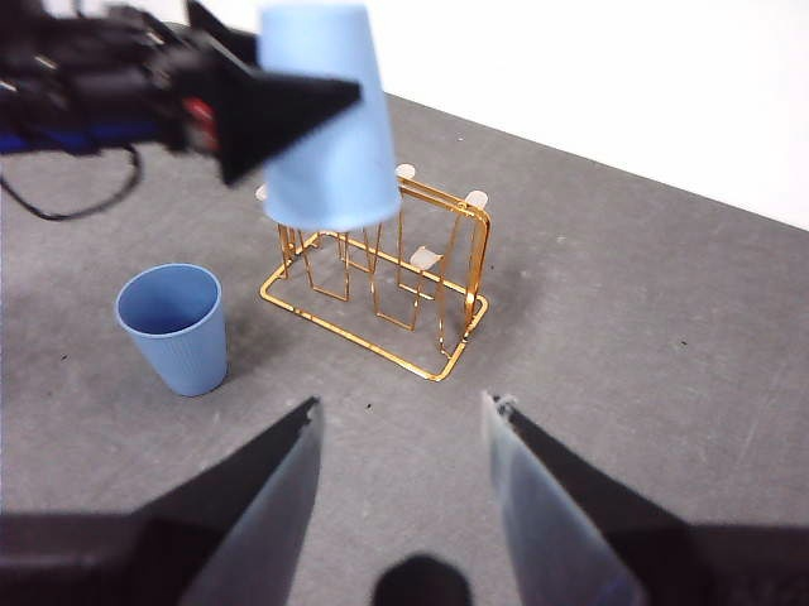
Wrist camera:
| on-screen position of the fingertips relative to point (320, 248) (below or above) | Below. |
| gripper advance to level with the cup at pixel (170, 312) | 36.6 cm. |
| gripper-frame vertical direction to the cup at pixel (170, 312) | Down. |
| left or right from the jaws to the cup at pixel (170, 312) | Left. |
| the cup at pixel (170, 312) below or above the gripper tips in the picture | Above. |
